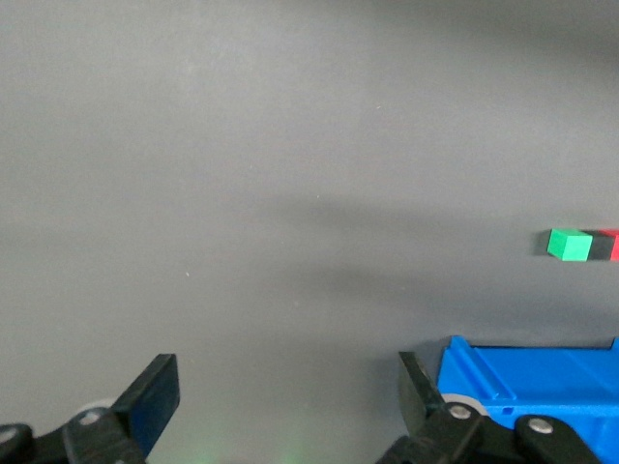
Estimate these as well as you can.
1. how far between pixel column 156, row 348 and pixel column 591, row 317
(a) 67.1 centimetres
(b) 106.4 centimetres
(a)
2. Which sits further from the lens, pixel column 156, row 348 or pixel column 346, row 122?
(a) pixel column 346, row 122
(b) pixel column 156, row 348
(b)
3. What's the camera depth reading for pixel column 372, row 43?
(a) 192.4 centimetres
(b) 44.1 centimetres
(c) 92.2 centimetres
(b)
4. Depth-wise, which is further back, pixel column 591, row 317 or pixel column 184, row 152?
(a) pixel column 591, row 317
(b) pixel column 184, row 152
(a)
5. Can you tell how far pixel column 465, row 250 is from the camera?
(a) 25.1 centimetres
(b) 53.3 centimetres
(b)
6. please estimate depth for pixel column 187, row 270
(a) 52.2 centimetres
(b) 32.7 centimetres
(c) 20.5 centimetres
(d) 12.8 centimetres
(a)
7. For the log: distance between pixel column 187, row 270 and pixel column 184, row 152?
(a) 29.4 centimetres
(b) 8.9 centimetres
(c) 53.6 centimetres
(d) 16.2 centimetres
(d)
